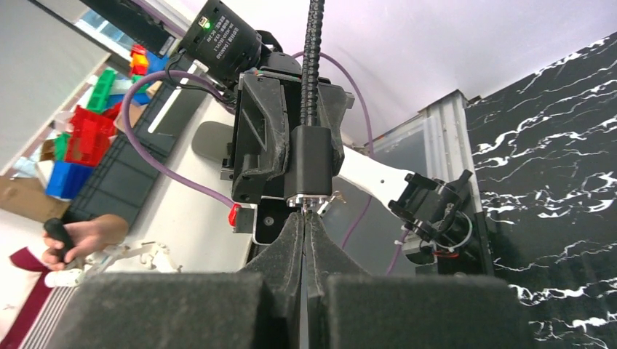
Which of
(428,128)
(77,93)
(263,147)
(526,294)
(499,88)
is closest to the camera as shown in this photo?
(263,147)

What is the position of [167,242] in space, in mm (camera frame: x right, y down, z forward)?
(-936, 429, 2080)

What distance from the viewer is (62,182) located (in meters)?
1.713

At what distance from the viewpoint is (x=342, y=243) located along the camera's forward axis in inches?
27.77

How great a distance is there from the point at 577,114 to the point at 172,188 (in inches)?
88.29

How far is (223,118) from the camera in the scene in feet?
9.067

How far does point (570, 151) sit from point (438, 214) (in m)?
0.223

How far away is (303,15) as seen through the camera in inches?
22.54

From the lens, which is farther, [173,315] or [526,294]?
[526,294]

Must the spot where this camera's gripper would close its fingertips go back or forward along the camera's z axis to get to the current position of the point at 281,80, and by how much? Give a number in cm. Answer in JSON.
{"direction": "forward", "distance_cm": 5.0}

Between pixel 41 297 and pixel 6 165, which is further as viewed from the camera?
pixel 6 165

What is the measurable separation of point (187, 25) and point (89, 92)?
224.5cm

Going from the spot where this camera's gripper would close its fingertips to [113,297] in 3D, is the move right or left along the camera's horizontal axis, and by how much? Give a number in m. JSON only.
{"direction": "left", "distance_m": 0.018}

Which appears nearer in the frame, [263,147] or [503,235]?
[263,147]

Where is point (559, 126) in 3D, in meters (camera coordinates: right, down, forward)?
(0.381, -0.078, 0.475)

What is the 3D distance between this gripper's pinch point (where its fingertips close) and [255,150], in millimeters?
86

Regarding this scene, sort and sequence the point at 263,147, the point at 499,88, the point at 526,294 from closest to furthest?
1. the point at 263,147
2. the point at 526,294
3. the point at 499,88

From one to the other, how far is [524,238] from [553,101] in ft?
0.777

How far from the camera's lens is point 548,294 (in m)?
0.385

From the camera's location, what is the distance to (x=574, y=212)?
406 mm

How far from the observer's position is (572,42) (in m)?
0.525

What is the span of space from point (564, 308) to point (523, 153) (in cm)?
23.5

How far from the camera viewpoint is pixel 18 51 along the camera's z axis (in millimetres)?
2139

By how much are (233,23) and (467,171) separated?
416 millimetres

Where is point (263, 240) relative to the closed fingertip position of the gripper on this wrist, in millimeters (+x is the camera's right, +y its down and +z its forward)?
(-37, 35, 125)

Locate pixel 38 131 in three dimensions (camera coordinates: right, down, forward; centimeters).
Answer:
(-176.4, -29.8, 203.1)

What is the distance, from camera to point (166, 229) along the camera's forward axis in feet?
6.918
